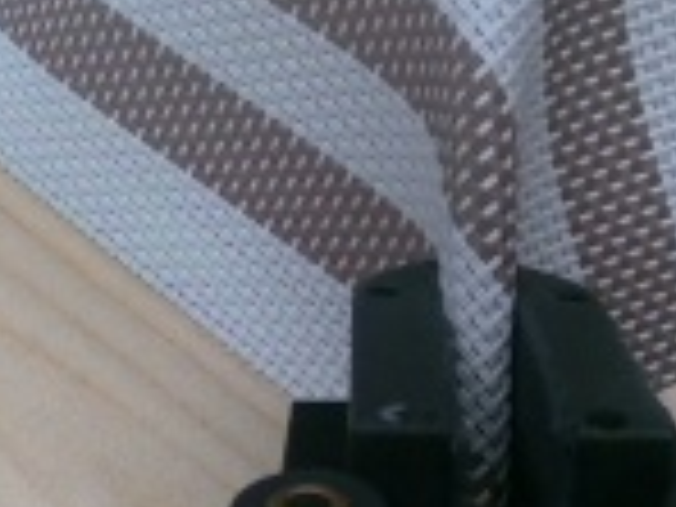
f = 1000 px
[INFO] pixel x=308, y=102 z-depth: 10 centimetres
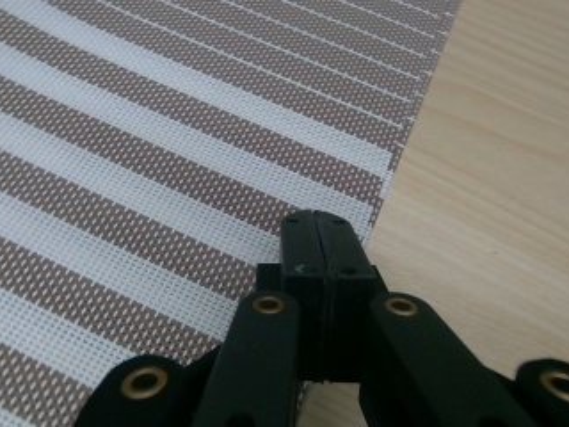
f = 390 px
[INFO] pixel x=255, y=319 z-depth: 7 centimetres
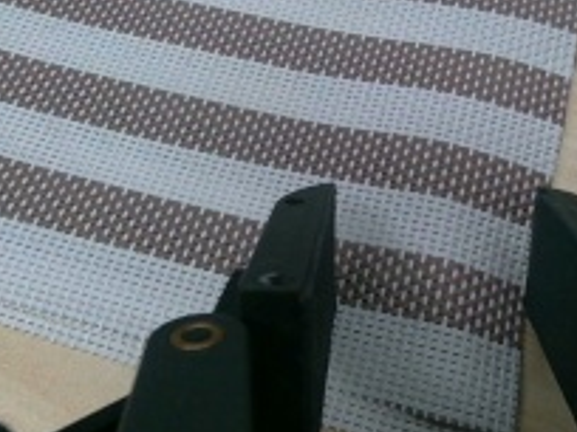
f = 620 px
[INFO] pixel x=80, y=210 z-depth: 13 centimetres
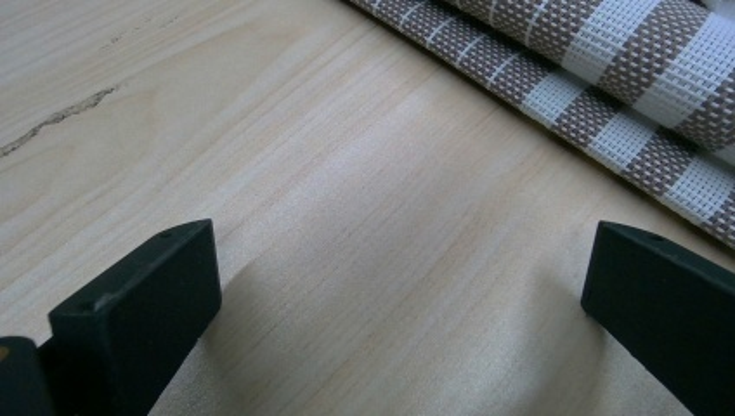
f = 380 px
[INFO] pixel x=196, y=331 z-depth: 7 centimetres
